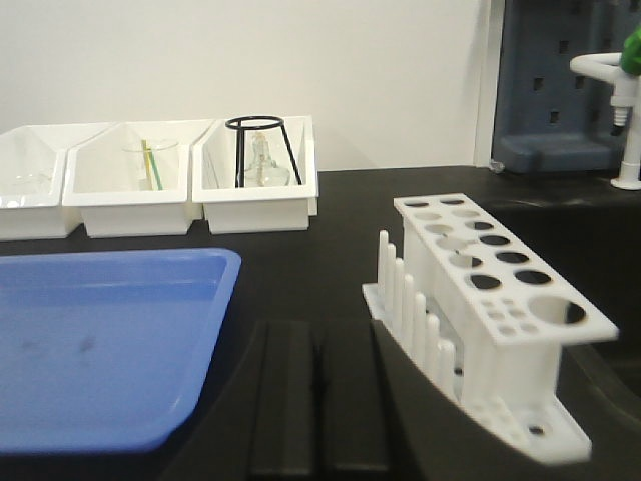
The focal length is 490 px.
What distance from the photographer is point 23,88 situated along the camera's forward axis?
2.772ft

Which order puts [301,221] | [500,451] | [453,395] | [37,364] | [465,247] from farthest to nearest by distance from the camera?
[301,221], [37,364], [465,247], [453,395], [500,451]

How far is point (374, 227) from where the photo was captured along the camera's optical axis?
652 mm

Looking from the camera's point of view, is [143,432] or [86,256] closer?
[143,432]

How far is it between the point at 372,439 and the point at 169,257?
19.00 inches

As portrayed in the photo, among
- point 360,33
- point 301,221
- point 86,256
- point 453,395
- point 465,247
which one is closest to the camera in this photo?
point 453,395

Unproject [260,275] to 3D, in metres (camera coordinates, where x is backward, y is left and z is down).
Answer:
(-0.546, 0.069, 0.053)

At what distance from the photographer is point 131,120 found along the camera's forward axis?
0.868 m

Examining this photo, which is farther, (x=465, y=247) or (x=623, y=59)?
(x=623, y=59)

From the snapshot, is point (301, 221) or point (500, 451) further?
point (301, 221)

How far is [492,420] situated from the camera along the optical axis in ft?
1.046

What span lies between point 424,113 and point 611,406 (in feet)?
2.002

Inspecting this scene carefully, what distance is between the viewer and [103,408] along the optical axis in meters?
0.360

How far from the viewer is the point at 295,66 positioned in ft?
2.743

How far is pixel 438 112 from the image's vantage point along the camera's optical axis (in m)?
0.869

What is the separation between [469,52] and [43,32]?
0.698m

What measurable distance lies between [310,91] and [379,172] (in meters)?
0.184

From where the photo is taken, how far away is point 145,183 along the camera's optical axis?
0.710 meters

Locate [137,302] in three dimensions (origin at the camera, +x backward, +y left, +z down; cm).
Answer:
(-49.8, 18.6, 7.5)

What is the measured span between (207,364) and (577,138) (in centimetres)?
74.6

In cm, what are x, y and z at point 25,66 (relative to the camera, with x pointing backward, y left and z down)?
(-83.1, 49.6, -26.7)

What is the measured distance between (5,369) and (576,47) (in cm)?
87.0

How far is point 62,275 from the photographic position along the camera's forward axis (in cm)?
53.0
